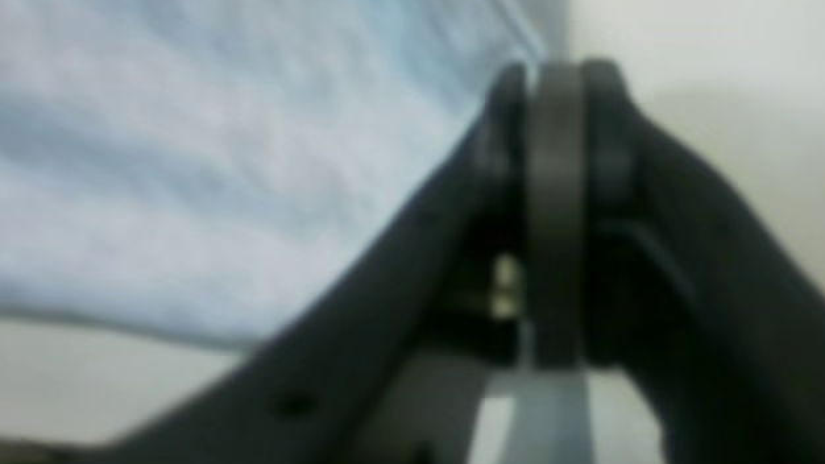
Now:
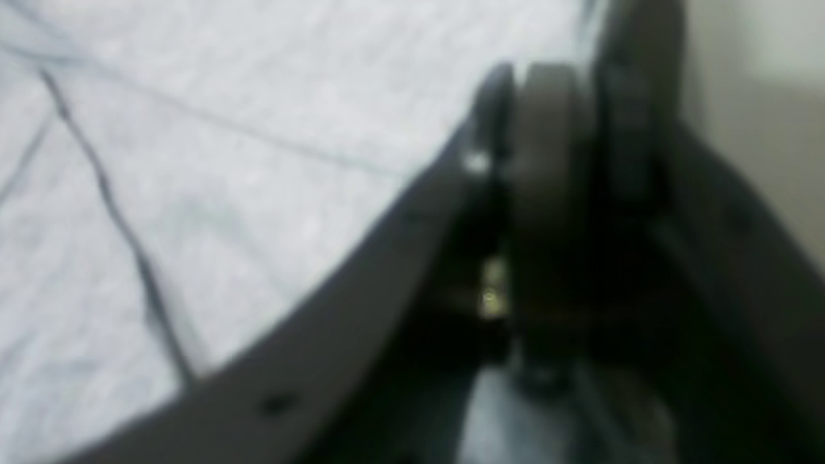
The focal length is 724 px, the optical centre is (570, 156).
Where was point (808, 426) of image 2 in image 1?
on the gripper
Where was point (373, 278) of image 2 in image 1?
on the gripper
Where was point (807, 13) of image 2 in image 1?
out of view
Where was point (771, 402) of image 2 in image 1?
on the gripper
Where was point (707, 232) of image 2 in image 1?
on the gripper
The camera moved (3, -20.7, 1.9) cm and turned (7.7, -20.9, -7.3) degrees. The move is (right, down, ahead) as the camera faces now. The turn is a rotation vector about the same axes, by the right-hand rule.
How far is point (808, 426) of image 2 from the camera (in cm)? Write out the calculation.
Same point in image 1: it moves with the camera, so can't triangulate
Depth ≈ 5.7 cm
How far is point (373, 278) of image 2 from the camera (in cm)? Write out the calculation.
Same point in image 1: it moves with the camera, so can't triangulate
Depth ≈ 7.5 cm
